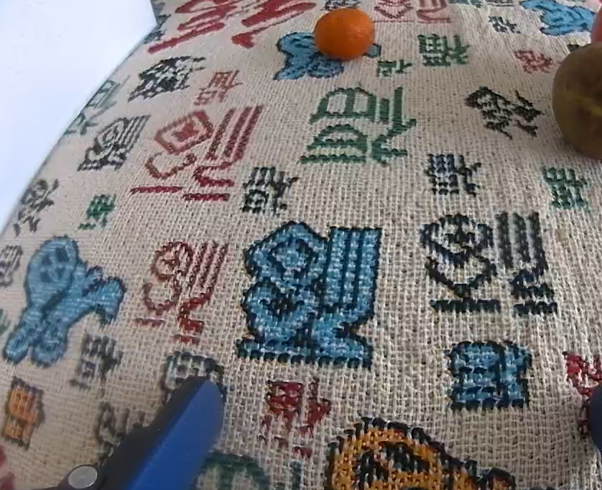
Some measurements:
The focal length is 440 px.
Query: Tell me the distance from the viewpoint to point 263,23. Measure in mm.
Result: About 267mm
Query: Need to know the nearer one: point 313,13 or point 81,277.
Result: Point 81,277
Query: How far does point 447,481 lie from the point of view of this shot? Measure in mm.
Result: About 92mm
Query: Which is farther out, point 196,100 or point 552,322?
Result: Point 196,100
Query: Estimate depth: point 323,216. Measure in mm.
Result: About 151mm
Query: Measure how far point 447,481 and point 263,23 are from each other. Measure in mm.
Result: About 274mm
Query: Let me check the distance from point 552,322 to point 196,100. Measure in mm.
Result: About 192mm
